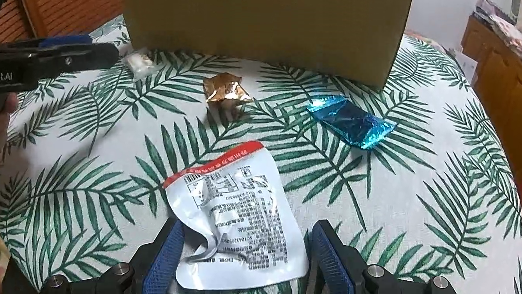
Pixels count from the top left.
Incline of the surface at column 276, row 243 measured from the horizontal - 33°
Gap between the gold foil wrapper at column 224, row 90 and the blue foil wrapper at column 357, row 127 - 0.044 m
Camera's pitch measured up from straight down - 41°
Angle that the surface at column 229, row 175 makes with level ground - 17°
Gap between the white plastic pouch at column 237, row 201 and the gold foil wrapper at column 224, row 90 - 0.037 m
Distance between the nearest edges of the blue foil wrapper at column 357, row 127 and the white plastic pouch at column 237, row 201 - 0.058 m
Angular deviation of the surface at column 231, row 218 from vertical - 78°
